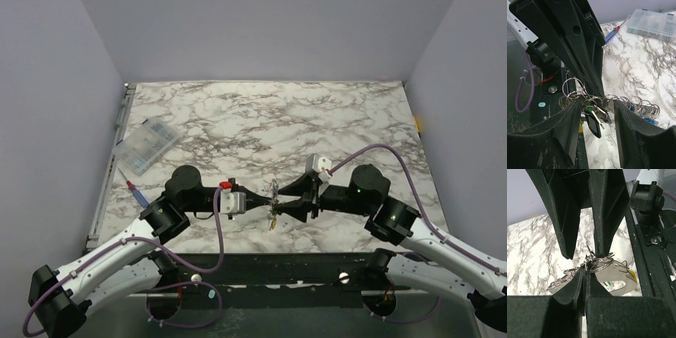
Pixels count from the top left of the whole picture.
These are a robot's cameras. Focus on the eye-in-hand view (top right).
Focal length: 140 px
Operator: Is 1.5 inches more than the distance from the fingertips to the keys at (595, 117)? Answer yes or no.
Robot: Yes.
